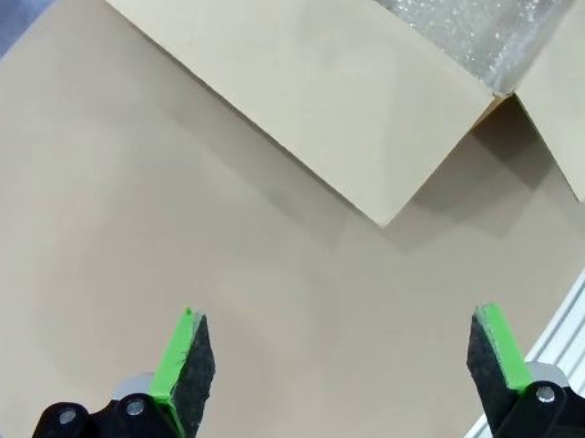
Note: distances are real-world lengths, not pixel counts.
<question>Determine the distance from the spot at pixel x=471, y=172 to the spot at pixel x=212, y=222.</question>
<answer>The vector from the spot at pixel x=471, y=172 to the spot at pixel x=212, y=222 has a length of 23.2 cm.</answer>
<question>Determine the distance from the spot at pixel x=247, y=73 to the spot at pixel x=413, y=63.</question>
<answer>The vector from the spot at pixel x=247, y=73 to the spot at pixel x=413, y=63 has a length of 12.8 cm.</answer>
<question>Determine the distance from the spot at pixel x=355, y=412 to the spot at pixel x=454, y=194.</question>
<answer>The vector from the spot at pixel x=355, y=412 to the spot at pixel x=454, y=194 has a length of 20.8 cm.</answer>
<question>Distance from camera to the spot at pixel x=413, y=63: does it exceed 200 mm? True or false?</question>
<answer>True</answer>
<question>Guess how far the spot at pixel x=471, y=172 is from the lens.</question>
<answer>The spot at pixel x=471, y=172 sits 39.5 cm from the camera.</answer>
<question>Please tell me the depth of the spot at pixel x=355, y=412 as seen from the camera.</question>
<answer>Relative to the camera, the spot at pixel x=355, y=412 sits at a depth of 36.9 cm.</answer>
